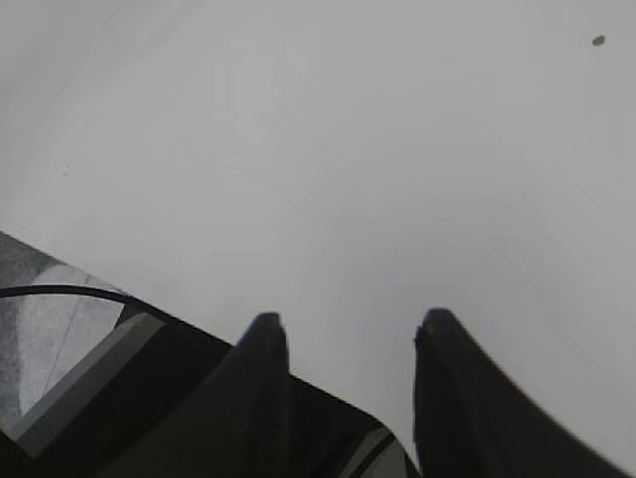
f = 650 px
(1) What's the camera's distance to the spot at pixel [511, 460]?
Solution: Roughly 7.3 cm from the viewpoint.
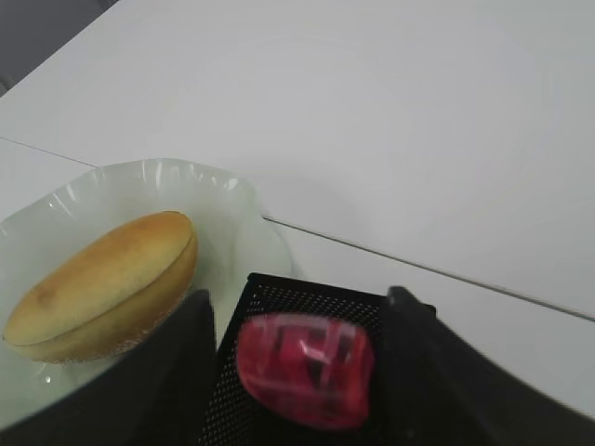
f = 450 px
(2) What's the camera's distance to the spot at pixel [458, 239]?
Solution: Roughly 29.6 cm from the viewpoint.
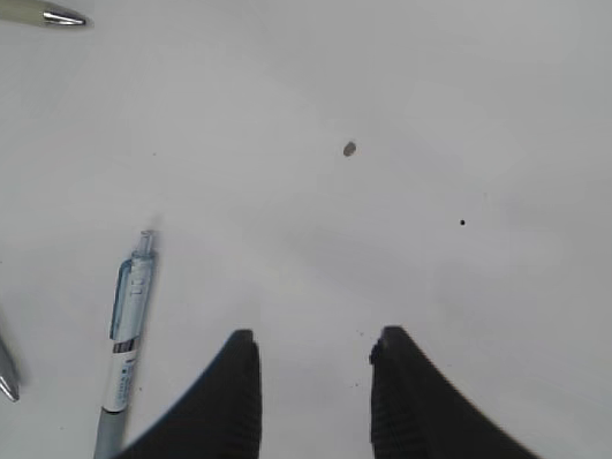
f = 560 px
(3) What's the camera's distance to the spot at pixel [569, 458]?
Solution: Roughly 28.4 cm from the viewpoint.
